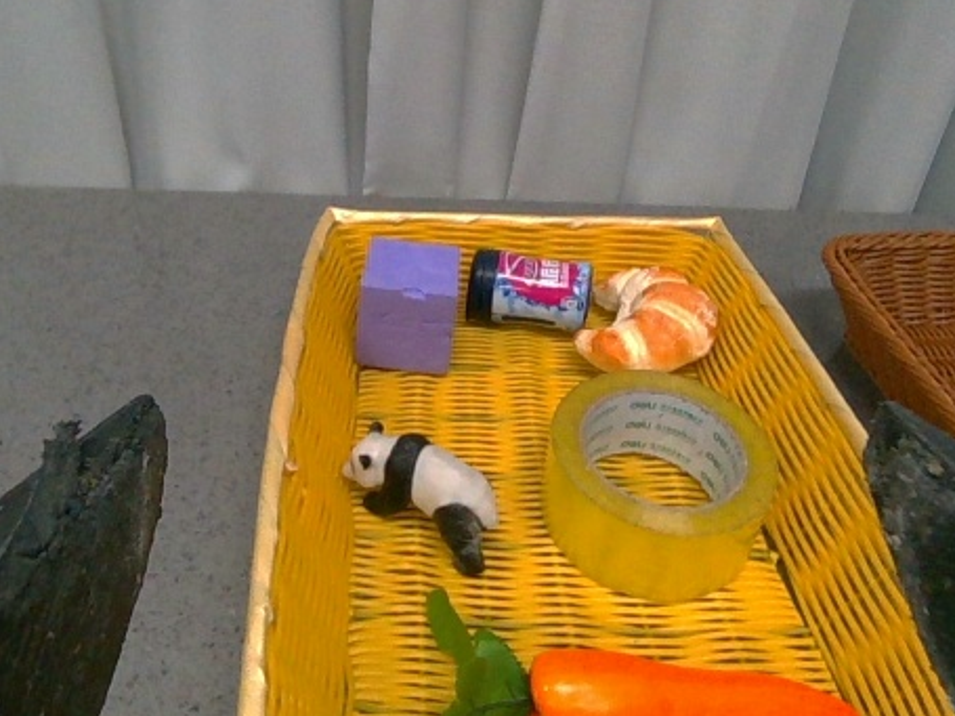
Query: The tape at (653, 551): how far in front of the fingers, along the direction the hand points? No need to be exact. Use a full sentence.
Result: Depth-wise, along the approach, the tape at (653, 551) lies in front of the fingers by 19cm.
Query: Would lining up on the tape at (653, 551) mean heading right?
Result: yes
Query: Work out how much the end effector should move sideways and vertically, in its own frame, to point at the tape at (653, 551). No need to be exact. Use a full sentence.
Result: To line the gripper up with the tape at (653, 551) in its own frame, it should move 9cm to the right and 23cm down.
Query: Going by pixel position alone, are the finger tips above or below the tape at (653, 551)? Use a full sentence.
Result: In the shot, the finger tips are above the tape at (653, 551).
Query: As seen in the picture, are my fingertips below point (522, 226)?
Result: Yes.
